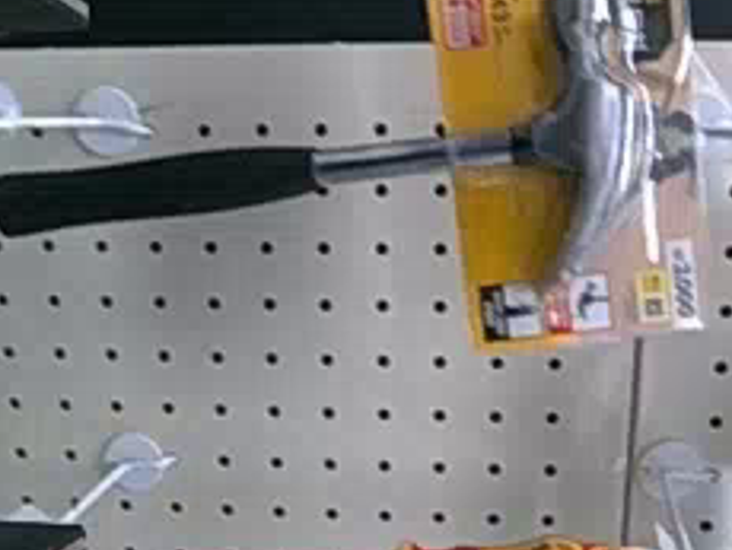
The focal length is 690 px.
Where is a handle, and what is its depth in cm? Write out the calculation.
Position in the image: (198, 182)
Opposite edges: (150, 162), (156, 218)
Span in the image = sqrt((156 - 150)**2 + (218 - 162)**2) = 56 px
Actual span ~ 2.2 cm
Depth = focal length * actual span / span in the image = 690 * 2.2 / 56 = 27.1 cm
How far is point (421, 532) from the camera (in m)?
0.374
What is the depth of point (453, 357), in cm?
35.5
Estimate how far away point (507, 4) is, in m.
0.254
